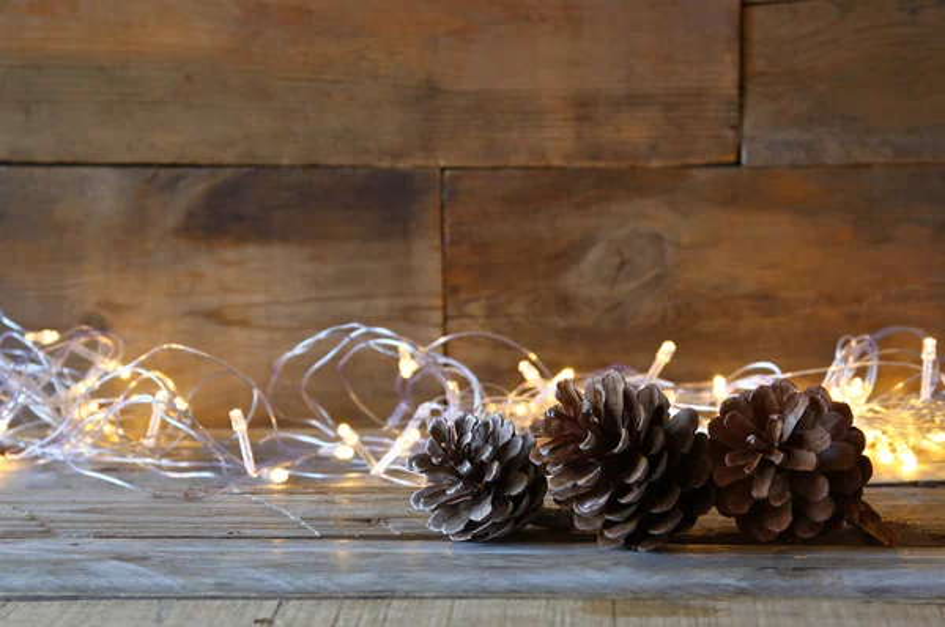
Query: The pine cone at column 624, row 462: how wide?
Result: Approx. 6.3 centimetres
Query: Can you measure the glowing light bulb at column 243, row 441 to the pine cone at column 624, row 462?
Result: Approx. 17.6 centimetres
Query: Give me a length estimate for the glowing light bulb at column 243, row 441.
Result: Approx. 2.8 centimetres
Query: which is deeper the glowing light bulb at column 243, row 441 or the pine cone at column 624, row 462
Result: The glowing light bulb
